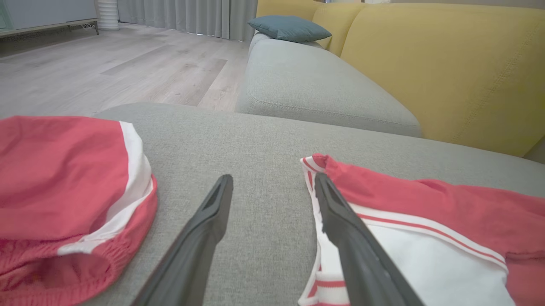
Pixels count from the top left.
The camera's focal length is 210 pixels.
Can you see the garment?
Yes
What distance is point (424, 243) from the camera at? In centimeters, please. Just the number.
16.8
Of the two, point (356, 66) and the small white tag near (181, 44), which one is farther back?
Small white tag not found
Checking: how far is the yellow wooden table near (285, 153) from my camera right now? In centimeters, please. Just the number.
Not in view
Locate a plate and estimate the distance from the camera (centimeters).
Not in this picture
Find a teal pillow and give the pixel.
(289, 27)
Determine whether point (503, 174) is positioned at a distance of less than 82 centimetres from the camera.
Yes
Locate a yellow backrest with one point.
(447, 72)
